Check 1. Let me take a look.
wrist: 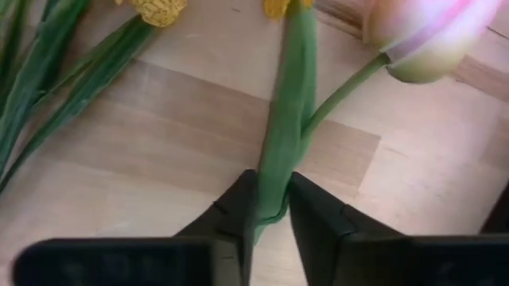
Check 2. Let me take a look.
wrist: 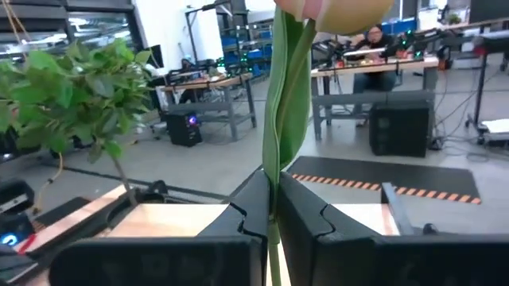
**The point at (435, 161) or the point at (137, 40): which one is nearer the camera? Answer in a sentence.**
Between the point at (435, 161) and the point at (137, 40), the one closer to the camera is the point at (435, 161).

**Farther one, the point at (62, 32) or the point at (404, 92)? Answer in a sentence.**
Out of the point at (62, 32) and the point at (404, 92), the one further from the camera is the point at (62, 32).

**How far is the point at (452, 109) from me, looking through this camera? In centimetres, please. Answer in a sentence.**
The camera sees the point at (452, 109) at a depth of 324.2 cm.

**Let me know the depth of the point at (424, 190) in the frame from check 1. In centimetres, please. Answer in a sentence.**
The camera's distance to the point at (424, 190) in the frame from check 1 comes out to 13.8 cm.

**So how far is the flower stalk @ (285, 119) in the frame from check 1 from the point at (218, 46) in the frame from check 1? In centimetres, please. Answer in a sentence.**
The straight-line distance between the flower stalk @ (285, 119) in the frame from check 1 and the point at (218, 46) in the frame from check 1 is 4.2 cm.

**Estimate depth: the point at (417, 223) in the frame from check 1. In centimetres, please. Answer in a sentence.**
Looking through the camera, the point at (417, 223) in the frame from check 1 is about 14.3 cm away.

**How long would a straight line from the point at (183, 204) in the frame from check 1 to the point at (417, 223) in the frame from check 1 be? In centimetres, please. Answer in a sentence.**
Going straight from the point at (183, 204) in the frame from check 1 to the point at (417, 223) in the frame from check 1 covers 12.7 cm.

